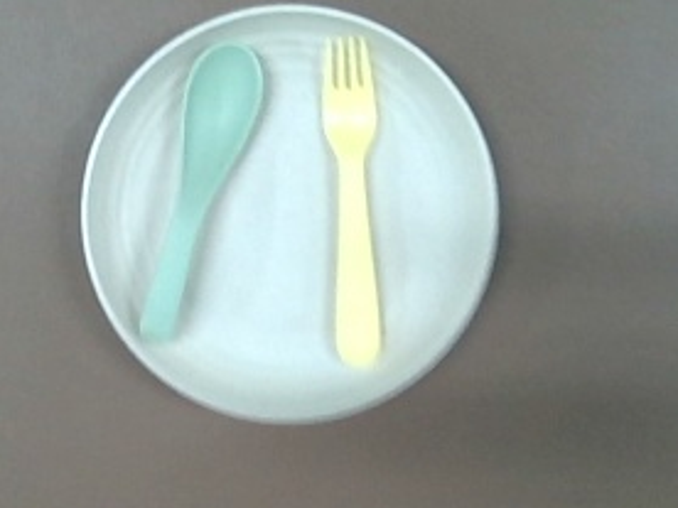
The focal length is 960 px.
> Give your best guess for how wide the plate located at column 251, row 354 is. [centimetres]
20.2 cm
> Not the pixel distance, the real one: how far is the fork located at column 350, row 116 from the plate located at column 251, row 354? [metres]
0.128 m
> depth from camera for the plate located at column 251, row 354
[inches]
19.2 in
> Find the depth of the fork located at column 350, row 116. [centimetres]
46.1 cm
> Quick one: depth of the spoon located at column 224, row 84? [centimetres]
45.5 cm
